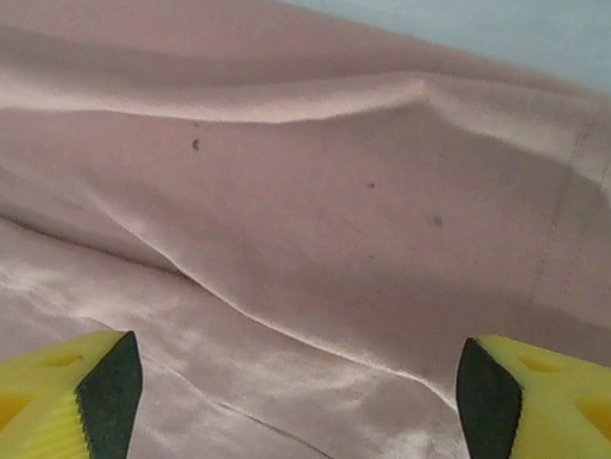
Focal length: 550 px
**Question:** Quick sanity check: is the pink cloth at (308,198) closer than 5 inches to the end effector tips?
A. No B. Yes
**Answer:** B

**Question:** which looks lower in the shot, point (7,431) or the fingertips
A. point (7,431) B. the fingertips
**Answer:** A

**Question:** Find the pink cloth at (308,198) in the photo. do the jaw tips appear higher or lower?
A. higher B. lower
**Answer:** B

